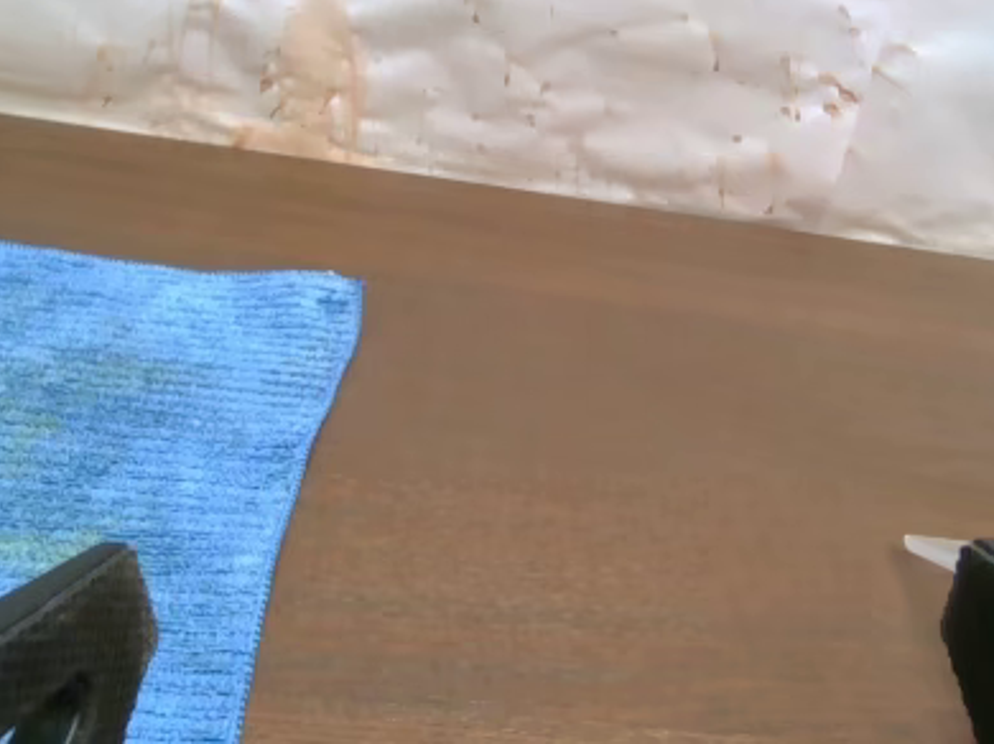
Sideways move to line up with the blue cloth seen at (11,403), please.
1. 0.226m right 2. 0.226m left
2
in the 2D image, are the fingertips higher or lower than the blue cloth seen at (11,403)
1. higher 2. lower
2
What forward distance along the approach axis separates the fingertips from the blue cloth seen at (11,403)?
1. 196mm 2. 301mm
1
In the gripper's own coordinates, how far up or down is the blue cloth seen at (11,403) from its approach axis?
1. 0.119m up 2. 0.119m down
2
